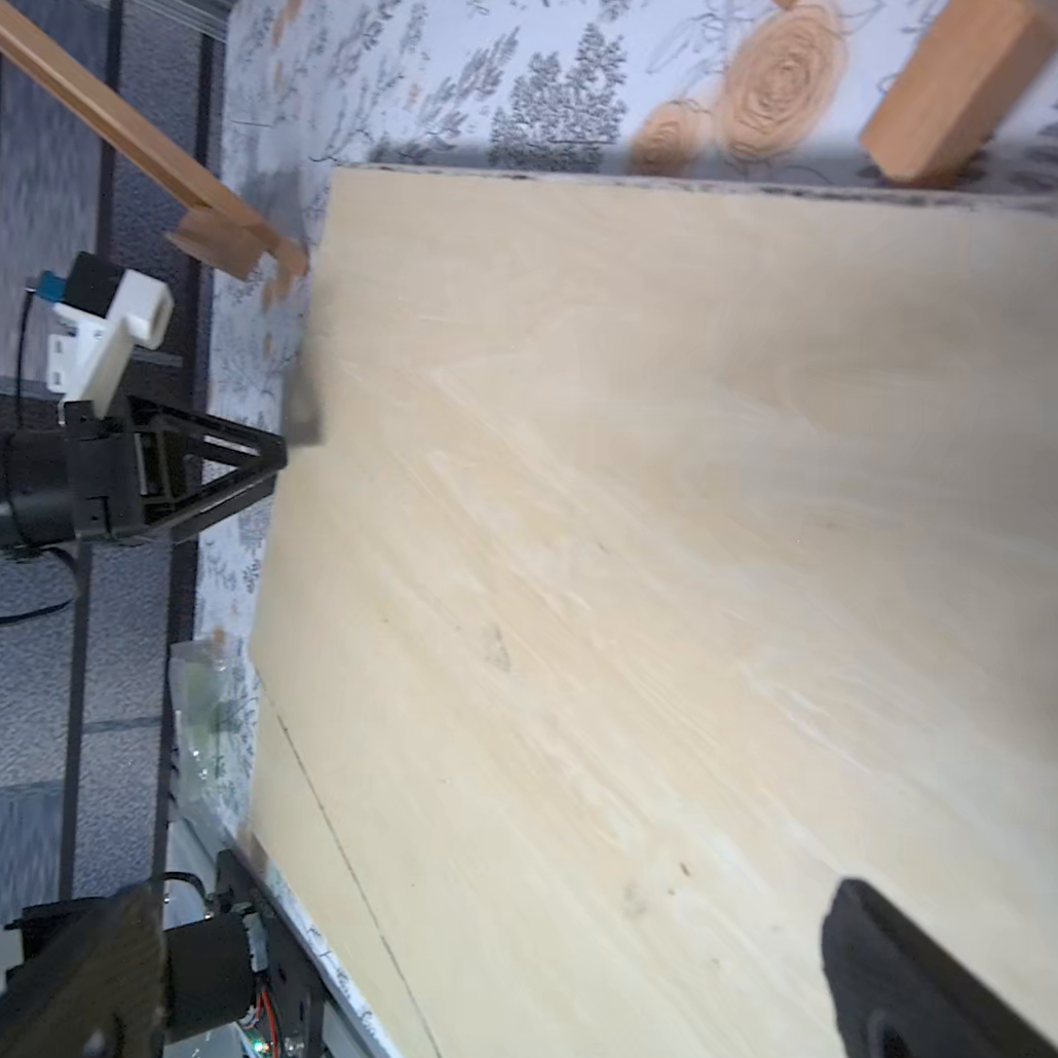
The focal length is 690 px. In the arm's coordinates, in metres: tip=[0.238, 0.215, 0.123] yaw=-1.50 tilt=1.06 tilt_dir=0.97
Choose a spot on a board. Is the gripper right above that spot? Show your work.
Board: pixel (904, 541)
Where the gripper would land: (855, 808)
Error right in the image ≈ 0.014 m
Error up in the image ≈ 0.054 m
Image right, in the arm's axes = (cos(yaw), sin(yaw)) = (cos(-1.50), sin(-1.50)) = (0.071, -0.997)
Image up, in the arm's axes = (-sin(yaw), cos(yaw)) = (0.997, 0.071)
Move = error right * image right + error up * image up = 0.014 * (0.071, -0.997) + 0.054 * (0.997, 0.071) = (0.055, -0.010) m
Goal = tip + move = (0.238, 0.215) + (0.055, -0.010) = (0.293, 0.205) m
Distance to move = sqrt(0.055^2 + (-0.010)^2) = 0.056 m
Lined up (within 0.02 m)? 0.056 >= 0.02, so no
